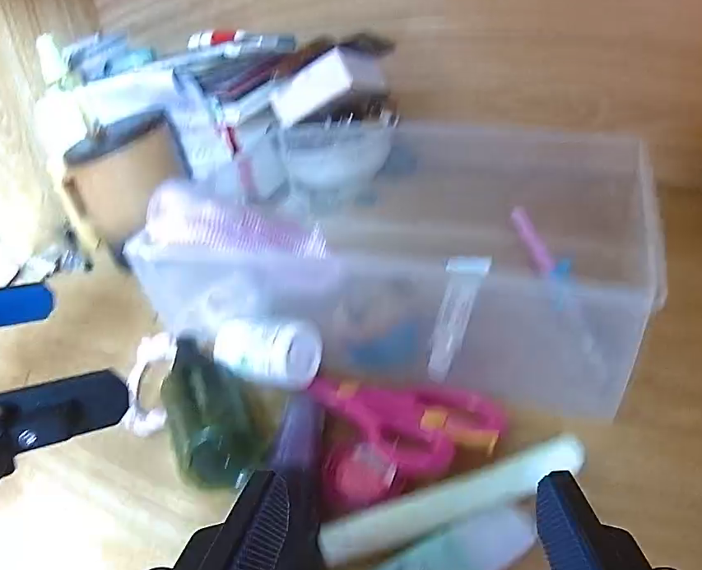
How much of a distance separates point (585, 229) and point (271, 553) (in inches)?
11.43

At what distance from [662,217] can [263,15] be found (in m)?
0.393

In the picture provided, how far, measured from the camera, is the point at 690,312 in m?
0.242

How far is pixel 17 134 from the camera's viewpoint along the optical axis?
453mm

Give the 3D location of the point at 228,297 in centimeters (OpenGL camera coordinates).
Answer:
(-6.3, -0.5, -25.5)

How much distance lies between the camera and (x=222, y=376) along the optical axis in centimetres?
22.8

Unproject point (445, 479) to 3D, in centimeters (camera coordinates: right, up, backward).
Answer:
(3.8, -7.9, -19.4)

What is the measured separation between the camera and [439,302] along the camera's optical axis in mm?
199

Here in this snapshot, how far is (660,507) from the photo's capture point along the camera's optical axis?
16.0cm

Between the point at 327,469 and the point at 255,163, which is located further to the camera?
the point at 255,163

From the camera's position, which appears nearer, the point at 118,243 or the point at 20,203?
the point at 118,243

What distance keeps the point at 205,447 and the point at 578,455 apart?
15.1cm

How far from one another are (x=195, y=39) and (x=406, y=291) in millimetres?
419

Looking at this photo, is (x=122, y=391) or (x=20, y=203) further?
(x=20, y=203)

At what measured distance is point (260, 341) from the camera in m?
0.232

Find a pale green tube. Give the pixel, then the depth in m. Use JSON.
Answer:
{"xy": [449, 503], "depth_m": 0.175}

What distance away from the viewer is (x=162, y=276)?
265 millimetres

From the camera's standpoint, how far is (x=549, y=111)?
380mm
